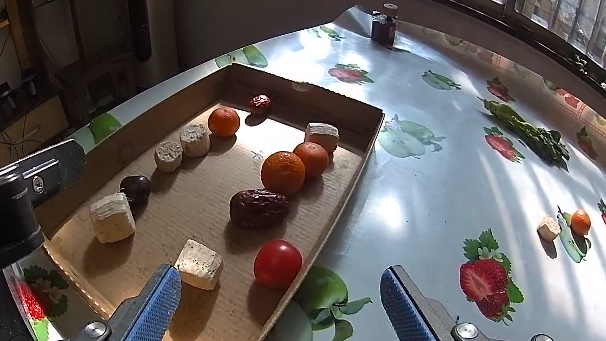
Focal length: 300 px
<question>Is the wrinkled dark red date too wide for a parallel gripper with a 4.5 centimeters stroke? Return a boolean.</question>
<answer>false</answer>
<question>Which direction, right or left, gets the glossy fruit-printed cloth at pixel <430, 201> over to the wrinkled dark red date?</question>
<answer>left</answer>
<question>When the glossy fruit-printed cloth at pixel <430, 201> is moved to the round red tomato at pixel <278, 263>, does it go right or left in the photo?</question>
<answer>left</answer>
